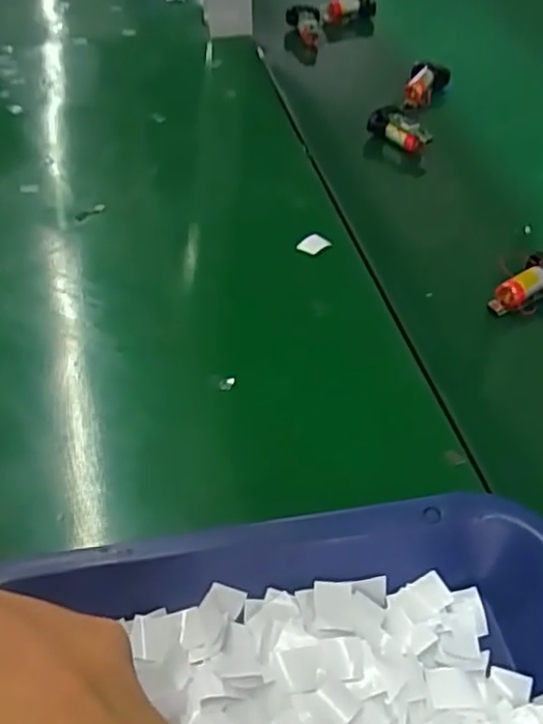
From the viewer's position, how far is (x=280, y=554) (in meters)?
0.270

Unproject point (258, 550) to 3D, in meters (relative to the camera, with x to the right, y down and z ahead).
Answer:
(-0.005, 0.075, 0.269)

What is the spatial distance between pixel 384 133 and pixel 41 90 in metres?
0.290

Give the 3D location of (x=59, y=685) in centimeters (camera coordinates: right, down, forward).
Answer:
(-4.5, 6.9, 14.4)

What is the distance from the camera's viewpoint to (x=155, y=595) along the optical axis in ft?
0.861

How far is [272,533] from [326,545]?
23mm

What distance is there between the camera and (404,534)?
281 millimetres

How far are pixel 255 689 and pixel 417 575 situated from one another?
8.3 cm

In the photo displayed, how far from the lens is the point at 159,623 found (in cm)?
26.3

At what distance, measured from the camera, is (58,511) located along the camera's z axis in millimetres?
311

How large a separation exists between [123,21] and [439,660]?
66.5cm

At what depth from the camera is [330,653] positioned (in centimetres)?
25.4

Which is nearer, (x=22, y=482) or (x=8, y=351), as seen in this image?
(x=22, y=482)

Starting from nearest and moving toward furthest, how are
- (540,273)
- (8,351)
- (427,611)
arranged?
(427,611)
(8,351)
(540,273)

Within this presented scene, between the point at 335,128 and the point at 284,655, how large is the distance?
2.315ft

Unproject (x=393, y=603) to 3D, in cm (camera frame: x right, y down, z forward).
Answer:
(5.0, 10.0, 28.0)

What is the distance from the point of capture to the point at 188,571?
0.866 feet

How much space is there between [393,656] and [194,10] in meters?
0.632

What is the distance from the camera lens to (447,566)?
286 millimetres

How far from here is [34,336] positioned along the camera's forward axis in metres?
0.375

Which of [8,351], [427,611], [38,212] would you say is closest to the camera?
[427,611]

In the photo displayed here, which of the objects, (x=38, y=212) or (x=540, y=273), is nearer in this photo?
(x=540, y=273)

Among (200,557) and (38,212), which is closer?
(200,557)
